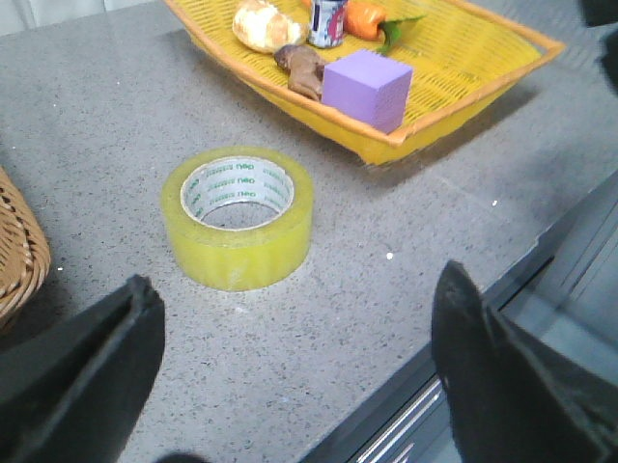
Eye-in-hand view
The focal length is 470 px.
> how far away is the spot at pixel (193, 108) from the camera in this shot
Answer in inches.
19.9 inches.
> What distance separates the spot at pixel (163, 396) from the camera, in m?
0.284 meters.
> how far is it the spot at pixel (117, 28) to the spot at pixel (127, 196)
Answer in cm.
34.2 centimeters.
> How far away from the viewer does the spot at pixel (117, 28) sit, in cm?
63.9 centimeters.
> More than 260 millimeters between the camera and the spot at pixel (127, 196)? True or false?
True.
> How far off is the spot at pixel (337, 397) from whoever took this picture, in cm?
28.7 centimeters.
